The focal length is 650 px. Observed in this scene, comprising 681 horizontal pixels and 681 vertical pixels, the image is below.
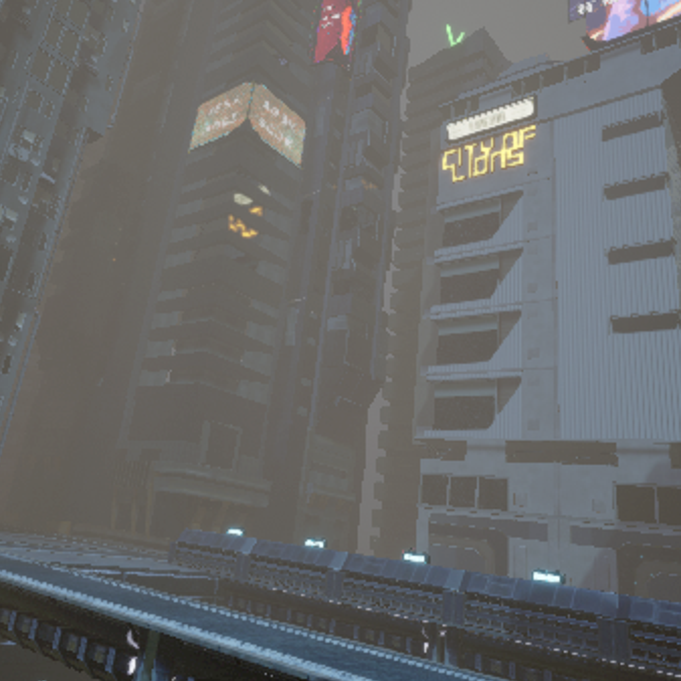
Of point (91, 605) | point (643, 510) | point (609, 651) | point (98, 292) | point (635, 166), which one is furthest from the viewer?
point (98, 292)

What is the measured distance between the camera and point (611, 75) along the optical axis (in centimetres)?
5929

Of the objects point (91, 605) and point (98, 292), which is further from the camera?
point (98, 292)

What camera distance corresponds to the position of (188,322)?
2325 inches

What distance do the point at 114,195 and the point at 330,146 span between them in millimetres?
23336

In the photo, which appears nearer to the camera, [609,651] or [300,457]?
[609,651]

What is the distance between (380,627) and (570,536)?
25690 millimetres

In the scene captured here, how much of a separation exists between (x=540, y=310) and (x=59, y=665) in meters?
44.2

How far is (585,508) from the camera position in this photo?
1987 inches

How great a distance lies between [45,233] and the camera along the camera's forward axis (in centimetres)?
4461

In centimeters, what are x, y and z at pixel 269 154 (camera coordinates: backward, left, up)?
(-6543, 752, 1951)

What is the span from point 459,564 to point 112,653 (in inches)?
1644

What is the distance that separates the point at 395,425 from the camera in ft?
265

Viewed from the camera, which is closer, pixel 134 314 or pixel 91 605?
pixel 91 605

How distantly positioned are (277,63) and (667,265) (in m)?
42.5

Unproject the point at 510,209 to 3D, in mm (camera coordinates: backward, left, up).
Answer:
(-62128, -15931, 12772)

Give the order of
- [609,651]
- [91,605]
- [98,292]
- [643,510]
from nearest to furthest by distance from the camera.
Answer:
[91,605] → [609,651] → [643,510] → [98,292]

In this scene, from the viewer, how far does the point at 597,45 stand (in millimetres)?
60575

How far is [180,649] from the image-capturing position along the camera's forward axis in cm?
1574

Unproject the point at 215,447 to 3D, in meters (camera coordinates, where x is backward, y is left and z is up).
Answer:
(-55.08, 10.82, -8.85)

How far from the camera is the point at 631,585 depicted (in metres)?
47.5

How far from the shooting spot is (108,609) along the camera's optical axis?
17.2 m

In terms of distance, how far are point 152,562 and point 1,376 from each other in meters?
16.3
